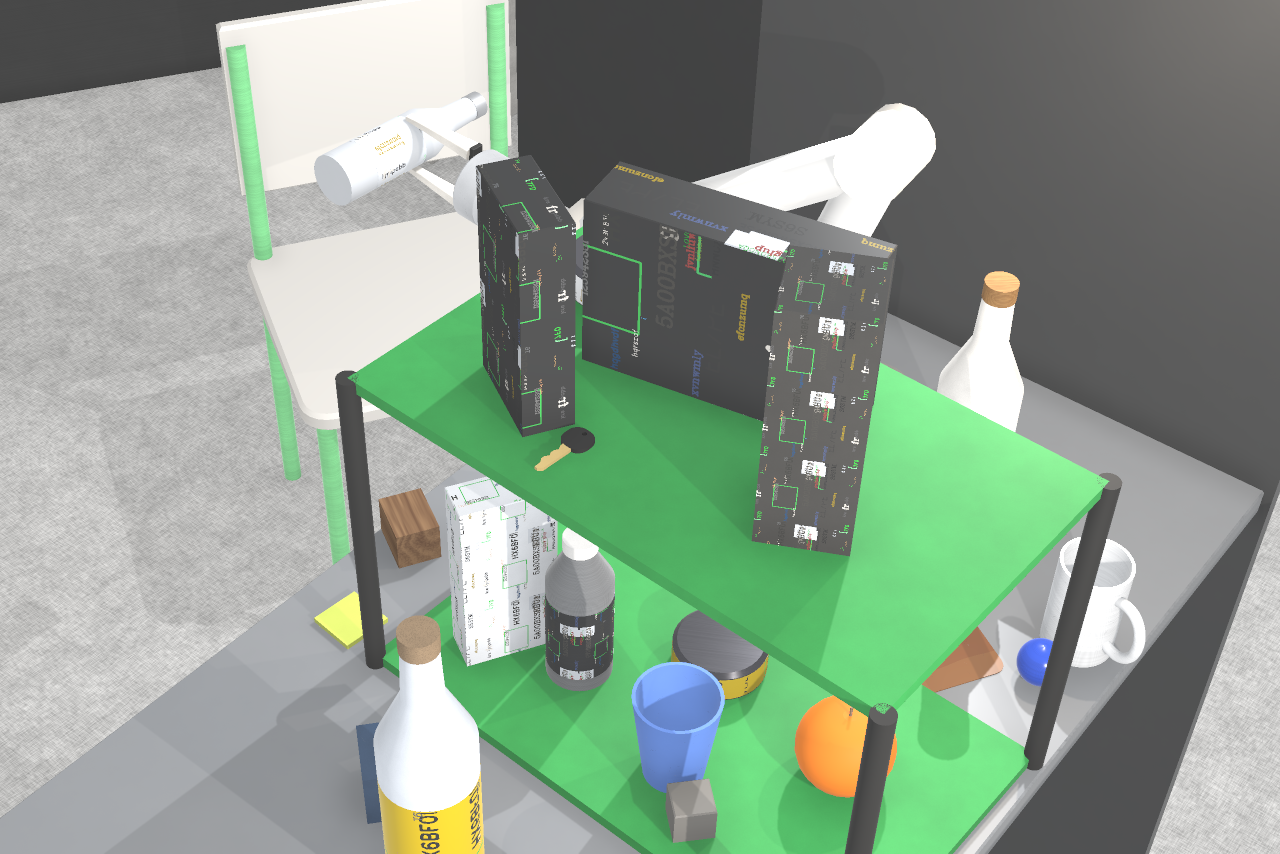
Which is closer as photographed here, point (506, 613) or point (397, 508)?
point (506, 613)

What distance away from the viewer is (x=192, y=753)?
152.6cm

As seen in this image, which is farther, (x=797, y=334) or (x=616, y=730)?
(x=616, y=730)

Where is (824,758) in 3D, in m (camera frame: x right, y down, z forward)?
(0.148, 0.266, 1.454)

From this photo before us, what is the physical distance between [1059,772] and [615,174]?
1.200m

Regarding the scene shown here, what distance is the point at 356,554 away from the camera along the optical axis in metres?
1.508

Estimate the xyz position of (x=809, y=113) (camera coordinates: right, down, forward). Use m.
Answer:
(0.181, -0.334, 1.932)

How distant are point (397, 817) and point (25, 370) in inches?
85.84

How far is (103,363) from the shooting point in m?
3.276

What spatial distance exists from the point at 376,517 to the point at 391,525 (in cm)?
133.8

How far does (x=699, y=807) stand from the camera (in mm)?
1443

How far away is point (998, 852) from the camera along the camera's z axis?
2384mm

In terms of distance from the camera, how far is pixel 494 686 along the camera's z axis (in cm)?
157.6

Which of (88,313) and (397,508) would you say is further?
(88,313)

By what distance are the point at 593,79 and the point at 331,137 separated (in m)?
0.411

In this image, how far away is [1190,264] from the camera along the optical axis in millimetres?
1725

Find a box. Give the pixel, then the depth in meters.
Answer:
(497, 569), 1.527 meters

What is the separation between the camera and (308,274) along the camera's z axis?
8.964 feet
